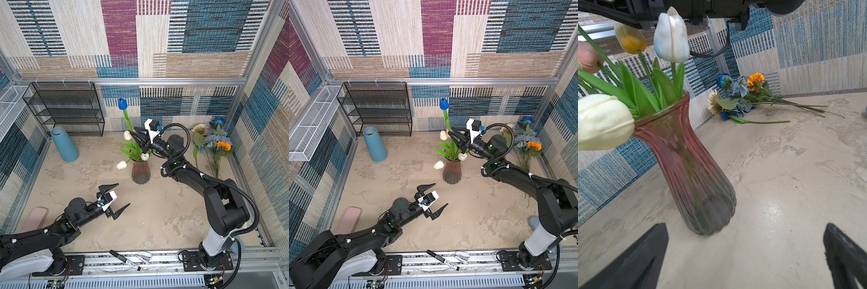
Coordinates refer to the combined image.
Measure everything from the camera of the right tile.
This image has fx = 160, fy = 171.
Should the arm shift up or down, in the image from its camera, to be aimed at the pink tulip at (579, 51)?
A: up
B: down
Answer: A: up
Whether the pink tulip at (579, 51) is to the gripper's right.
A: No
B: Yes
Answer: A: No
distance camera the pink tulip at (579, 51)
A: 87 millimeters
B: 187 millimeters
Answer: B: 187 millimeters
